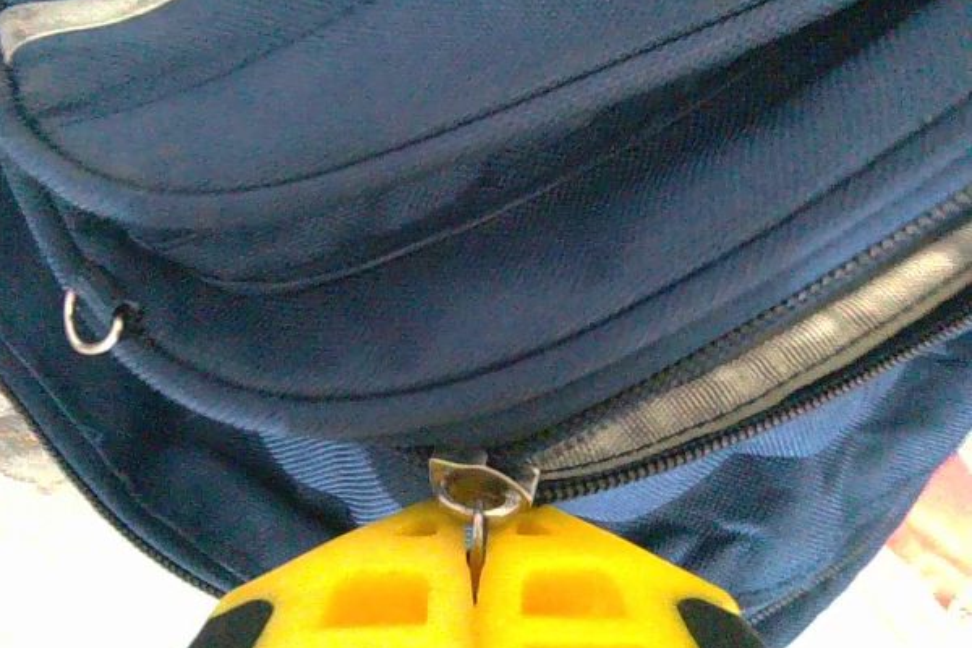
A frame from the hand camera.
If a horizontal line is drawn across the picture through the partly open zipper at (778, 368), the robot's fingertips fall below it.
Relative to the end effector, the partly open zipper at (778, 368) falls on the right.
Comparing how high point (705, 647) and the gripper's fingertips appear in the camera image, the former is lower.
